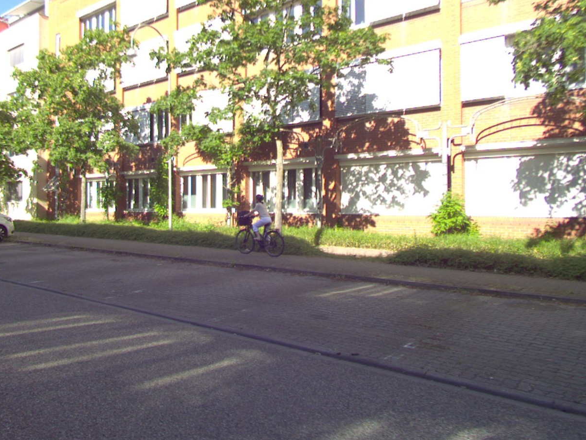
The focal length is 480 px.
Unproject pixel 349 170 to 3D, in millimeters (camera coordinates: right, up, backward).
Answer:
(2167, 1906, -19287)

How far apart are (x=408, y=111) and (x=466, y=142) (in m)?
2.31

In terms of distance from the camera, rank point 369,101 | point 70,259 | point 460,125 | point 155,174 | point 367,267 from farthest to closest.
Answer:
point 155,174
point 369,101
point 460,125
point 70,259
point 367,267

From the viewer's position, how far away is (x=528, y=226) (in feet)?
52.0

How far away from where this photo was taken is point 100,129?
65.7 feet

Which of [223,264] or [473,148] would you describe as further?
[473,148]

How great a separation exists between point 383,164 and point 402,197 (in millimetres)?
1389

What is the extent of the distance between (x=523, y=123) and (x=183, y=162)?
15082 mm

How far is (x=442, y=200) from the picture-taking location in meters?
17.4

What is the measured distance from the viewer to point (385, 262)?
12746 millimetres

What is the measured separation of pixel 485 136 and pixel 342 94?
5315 millimetres

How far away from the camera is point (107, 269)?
36.9 feet

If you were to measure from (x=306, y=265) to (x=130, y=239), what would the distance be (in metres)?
9.48

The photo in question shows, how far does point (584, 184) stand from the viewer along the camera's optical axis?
15244mm

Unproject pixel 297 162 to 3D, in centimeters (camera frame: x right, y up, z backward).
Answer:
(13, 234, -2021)

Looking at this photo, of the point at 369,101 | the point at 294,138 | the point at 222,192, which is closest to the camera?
the point at 369,101

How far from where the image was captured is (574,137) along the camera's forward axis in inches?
587

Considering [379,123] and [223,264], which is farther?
[379,123]

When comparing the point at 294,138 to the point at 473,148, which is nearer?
the point at 473,148

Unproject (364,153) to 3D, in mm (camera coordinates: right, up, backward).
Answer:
(2656, 2482, -18684)

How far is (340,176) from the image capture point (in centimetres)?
1943

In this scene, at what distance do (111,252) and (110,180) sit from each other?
14723 millimetres

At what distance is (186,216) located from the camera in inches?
949
